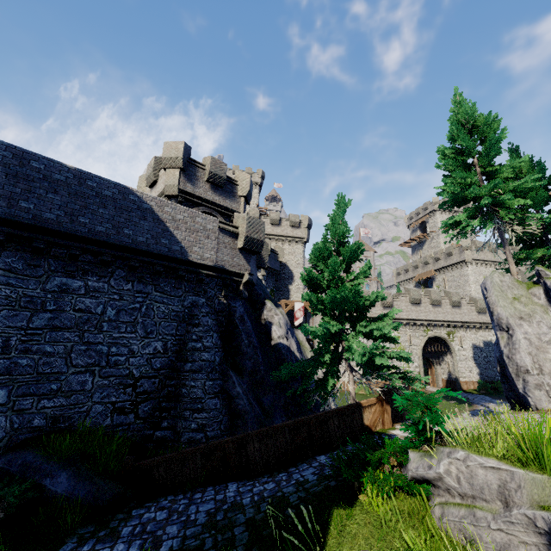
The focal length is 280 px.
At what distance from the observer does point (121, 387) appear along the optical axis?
10445mm

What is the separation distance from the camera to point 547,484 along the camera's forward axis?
377 centimetres

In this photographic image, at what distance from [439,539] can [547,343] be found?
10866 mm

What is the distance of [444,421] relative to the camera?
5621 millimetres

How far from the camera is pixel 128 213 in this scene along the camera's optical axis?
11211 millimetres

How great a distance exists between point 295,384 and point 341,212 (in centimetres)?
876

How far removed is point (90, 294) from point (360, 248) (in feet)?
36.7

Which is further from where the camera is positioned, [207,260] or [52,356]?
[207,260]

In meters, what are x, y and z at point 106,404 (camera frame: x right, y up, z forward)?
(-6.16, -4.69, 10.04)

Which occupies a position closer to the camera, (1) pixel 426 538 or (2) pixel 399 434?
(1) pixel 426 538

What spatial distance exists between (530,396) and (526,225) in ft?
41.4

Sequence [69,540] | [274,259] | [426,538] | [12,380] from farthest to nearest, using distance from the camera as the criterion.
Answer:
[274,259]
[12,380]
[69,540]
[426,538]

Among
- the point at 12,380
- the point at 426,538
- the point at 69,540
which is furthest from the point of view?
the point at 12,380

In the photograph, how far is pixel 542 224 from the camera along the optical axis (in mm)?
18156

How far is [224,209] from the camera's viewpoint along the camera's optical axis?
19.8m

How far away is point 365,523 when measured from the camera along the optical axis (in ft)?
16.2

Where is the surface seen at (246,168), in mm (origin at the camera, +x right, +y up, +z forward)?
(-5715, 21240, 54594)

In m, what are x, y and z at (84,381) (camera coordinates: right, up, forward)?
(-6.73, -3.75, 9.73)

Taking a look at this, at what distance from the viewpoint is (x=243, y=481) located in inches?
331

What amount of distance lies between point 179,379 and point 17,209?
8279 mm

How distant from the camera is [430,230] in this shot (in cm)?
6519

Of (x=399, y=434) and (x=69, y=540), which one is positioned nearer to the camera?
(x=69, y=540)

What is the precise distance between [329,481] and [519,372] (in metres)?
9.39
